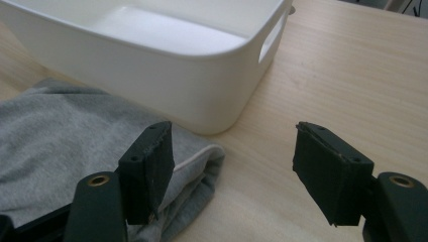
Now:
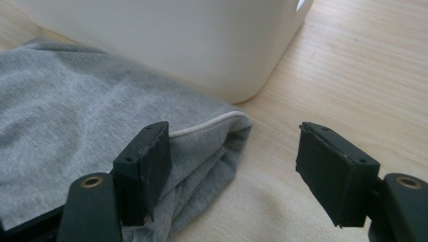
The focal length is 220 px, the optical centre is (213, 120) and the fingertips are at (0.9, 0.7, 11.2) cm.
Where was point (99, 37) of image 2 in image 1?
[99, 79]
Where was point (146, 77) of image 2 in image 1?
[140, 116]
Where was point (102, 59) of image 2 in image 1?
[103, 100]
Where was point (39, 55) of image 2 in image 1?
[49, 98]
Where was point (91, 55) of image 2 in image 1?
[93, 97]
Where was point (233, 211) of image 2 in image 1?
[213, 224]
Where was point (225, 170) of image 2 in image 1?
[205, 191]
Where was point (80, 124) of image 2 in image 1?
[84, 156]
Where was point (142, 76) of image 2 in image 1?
[137, 115]
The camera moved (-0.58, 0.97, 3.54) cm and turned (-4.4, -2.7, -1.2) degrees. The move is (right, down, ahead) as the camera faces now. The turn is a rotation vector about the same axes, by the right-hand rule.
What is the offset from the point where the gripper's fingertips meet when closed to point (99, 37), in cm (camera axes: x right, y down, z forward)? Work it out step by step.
Same point in image 1: (99, 79)
Lens distortion: small
Corrected for the turn = (99, 79) rotated by (4.4, 2.7, 1.2) degrees = (111, 60)
Shift in y = 60 - 37 = 23 px
Pixels from centre = 60 - 120 = -60 px
Depth = (focal length * move down - pixels from centre * move ahead) / shift = (220 * 0.97 - (-60) * 3.54) / 23 = (213.4 - (-212.4)) / 23 = 425.8 / 23 = 18.5 cm
Right of the camera: about -9.7 cm
Down from the camera: about -7.1 cm
From the fingertips = (right, down, depth) - fingertips = (-9.7, -7.1, 18.5) - (0.9, 0.7, 11.2) = (-10.6, -7.8, 7.3) cm
Between the fingers? no
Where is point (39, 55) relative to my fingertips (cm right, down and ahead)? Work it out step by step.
Same point in image 1: (49, 98)
Lens distortion: small
Corrected for the turn = (49, 98) rotated by (4.4, 2.7, 1.2) degrees = (64, 79)
Shift in x = 64 - 39 = 25 px
Pixels from centre = 64 - 213 = -149 px
Depth = (focal length * move right - pixels from centre * move ahead) / shift = (220 * (-0.58) - (-149) * 3.54) / 25 = (-127.6 - (-527.46)) / 25 = 399.86 / 25 = 16.0 cm
Right of the camera: about -12.8 cm
Down from the camera: about -4.8 cm
From the fingertips = (right, down, depth) - fingertips = (-12.8, -4.8, 16.0) - (0.9, 0.7, 11.2) = (-13.7, -5.5, 4.8) cm
Between the fingers? no
